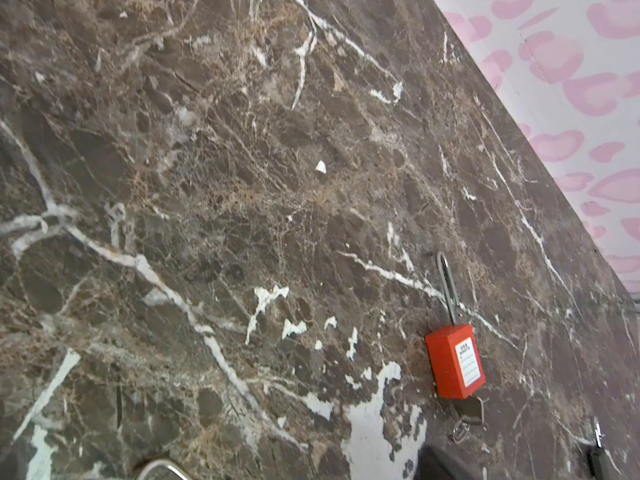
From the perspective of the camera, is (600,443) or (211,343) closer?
(211,343)

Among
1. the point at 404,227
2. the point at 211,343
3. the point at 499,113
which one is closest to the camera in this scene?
the point at 211,343

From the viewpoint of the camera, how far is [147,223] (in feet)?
0.616

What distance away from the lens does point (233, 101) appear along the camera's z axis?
0.801 feet

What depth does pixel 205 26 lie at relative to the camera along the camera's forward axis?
0.237 metres

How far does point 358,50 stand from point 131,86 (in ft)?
0.731

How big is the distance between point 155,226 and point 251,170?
3.00 inches

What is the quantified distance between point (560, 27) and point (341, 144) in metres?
0.364

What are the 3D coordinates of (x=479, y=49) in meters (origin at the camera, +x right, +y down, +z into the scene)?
(0.182, -0.216, 0.554)

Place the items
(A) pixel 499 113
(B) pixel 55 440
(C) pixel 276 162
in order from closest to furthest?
(B) pixel 55 440 → (C) pixel 276 162 → (A) pixel 499 113

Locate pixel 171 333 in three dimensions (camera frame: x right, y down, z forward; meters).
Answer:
(-0.074, 0.044, 0.189)

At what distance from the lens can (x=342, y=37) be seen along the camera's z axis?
34.5 cm

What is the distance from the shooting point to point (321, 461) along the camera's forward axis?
25.1 centimetres

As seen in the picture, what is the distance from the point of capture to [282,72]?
283 mm

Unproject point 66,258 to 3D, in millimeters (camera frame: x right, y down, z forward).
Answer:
(-111, 8, 155)

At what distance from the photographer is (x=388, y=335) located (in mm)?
323

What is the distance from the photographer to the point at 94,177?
0.558 feet

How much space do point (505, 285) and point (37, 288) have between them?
45.9cm

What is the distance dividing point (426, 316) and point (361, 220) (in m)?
0.102

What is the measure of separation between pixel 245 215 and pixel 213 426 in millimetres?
110

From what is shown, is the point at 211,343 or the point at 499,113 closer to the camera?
the point at 211,343

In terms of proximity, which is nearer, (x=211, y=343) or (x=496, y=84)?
(x=211, y=343)

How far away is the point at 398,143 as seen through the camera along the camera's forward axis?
1.248 ft
